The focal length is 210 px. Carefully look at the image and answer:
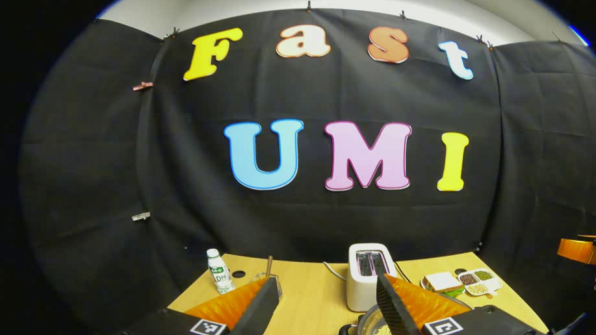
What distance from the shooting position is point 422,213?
2.619 ft

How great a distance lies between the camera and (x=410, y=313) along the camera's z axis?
6.7cm

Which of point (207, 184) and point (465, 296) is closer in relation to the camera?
point (465, 296)

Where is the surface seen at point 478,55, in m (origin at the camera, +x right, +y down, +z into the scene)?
(0.968, -0.791, 0.673)

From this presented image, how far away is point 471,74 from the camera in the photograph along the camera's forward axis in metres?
0.69

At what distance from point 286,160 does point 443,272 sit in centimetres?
76.7

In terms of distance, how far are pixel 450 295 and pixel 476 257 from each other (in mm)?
353

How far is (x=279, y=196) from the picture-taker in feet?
2.81

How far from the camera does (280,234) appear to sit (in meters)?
0.87

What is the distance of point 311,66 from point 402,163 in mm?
603

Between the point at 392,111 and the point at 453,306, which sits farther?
the point at 392,111

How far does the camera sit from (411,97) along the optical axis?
755 mm

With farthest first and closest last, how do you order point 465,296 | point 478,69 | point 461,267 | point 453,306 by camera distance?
1. point 478,69
2. point 461,267
3. point 465,296
4. point 453,306

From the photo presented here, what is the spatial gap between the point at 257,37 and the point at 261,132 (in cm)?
54.1

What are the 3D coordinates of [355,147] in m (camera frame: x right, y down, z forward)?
(0.222, -0.094, 0.806)

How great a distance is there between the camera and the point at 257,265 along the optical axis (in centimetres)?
77.6

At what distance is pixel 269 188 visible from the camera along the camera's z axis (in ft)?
2.81
